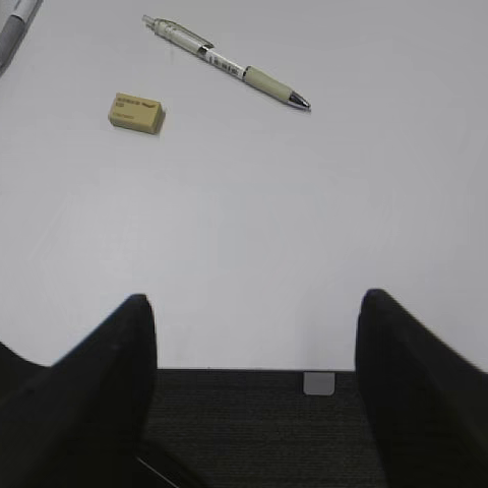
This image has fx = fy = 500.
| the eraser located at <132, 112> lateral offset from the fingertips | Left: 8.4 cm. |
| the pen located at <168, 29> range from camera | 37.8 cm. |
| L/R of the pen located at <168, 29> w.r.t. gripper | Left. |
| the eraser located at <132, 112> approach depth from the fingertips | 25.3 cm. |
